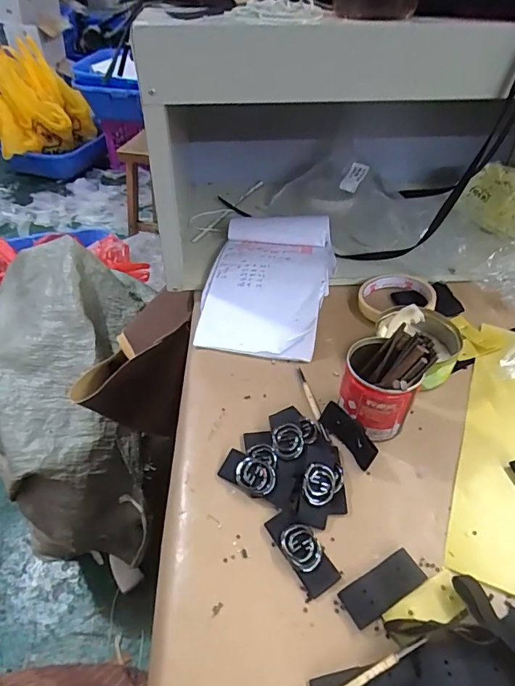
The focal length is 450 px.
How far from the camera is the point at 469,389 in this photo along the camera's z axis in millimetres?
455

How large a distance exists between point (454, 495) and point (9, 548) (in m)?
1.042

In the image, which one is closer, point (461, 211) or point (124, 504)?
point (461, 211)

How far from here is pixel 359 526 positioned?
346 mm

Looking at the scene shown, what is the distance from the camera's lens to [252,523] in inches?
13.55

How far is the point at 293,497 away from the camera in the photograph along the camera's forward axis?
35.5 cm

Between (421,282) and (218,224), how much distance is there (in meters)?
0.308

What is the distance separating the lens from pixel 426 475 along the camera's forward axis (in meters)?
0.382

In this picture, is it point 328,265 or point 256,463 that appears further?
point 328,265

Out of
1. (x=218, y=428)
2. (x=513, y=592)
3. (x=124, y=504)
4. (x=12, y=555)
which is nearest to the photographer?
(x=513, y=592)

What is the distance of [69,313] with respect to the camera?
875 mm

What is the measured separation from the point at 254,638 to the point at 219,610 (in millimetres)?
28

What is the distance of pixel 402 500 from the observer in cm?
36.4

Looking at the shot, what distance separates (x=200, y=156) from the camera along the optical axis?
0.786 metres

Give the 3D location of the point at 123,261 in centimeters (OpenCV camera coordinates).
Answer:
(-46.9, -28.6, 156.7)

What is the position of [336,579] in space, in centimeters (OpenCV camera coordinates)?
(5.6, 16.7, 31.7)

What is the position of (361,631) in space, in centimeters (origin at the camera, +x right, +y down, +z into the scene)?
(6.8, 18.9, 29.4)

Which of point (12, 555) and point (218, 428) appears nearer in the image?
point (218, 428)

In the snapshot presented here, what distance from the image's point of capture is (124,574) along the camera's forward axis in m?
0.960

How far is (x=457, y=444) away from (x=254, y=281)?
0.947ft

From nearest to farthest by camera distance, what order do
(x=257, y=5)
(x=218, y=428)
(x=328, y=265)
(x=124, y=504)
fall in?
(x=218, y=428) < (x=257, y=5) < (x=328, y=265) < (x=124, y=504)

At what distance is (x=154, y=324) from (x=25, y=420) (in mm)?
333

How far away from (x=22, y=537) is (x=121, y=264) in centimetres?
87.9
